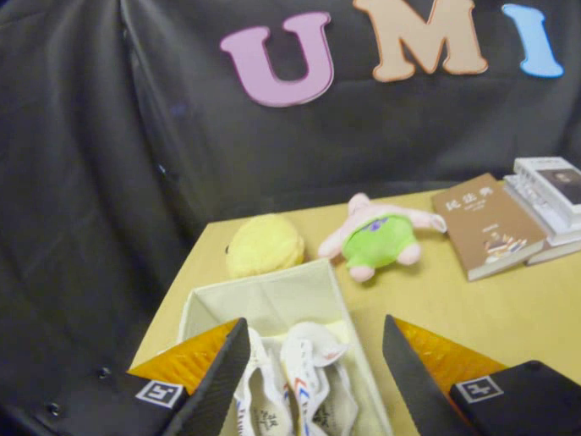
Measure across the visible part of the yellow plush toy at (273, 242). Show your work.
Actual span ≈ 15.3 cm
Edges: (226, 251), (301, 237)
Span in pixels = √((301 - 226)² + (251 - 237)²) = 76 px
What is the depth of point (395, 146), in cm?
81.2
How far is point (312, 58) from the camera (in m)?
0.646
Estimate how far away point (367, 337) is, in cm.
40.3
